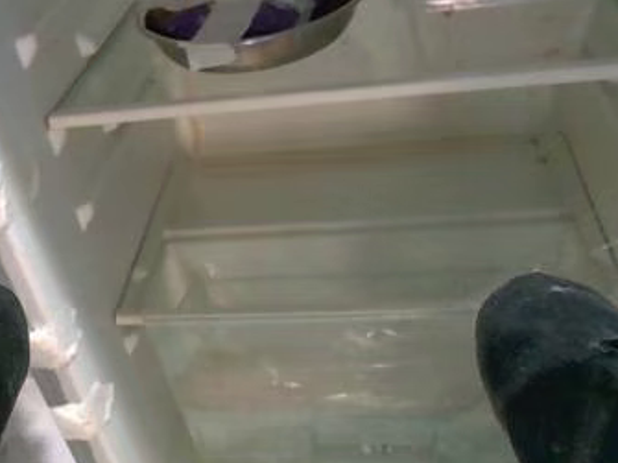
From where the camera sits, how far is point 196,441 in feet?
2.365

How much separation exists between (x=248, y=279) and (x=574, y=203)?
30.1 centimetres

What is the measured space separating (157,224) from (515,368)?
0.640 m

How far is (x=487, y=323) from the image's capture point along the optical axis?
10.3cm

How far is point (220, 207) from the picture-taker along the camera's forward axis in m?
0.747

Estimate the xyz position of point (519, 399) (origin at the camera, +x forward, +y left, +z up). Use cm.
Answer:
(9.3, -2.5, -2.1)

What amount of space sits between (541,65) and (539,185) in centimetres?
26.4

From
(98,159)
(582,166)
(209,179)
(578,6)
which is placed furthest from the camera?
(209,179)

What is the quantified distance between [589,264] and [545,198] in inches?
3.62

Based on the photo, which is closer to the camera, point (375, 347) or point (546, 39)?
point (546, 39)

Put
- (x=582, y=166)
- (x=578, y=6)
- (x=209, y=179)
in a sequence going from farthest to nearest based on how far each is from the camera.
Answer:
(x=209, y=179)
(x=582, y=166)
(x=578, y=6)

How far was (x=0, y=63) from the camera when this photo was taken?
1.468 feet

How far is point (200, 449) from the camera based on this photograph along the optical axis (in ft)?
2.381

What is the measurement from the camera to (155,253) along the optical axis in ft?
2.269

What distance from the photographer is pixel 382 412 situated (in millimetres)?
670

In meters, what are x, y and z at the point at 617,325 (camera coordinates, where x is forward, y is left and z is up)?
(0.085, -0.033, -0.010)

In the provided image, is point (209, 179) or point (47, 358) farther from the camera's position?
point (209, 179)

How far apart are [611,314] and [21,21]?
18.38 inches

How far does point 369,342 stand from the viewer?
0.616 metres

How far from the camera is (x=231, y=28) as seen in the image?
19.99 inches

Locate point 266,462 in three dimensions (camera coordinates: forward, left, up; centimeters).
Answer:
(72.7, 4.2, -22.9)

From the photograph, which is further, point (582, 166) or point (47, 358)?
point (582, 166)

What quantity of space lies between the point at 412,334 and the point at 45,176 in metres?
0.309
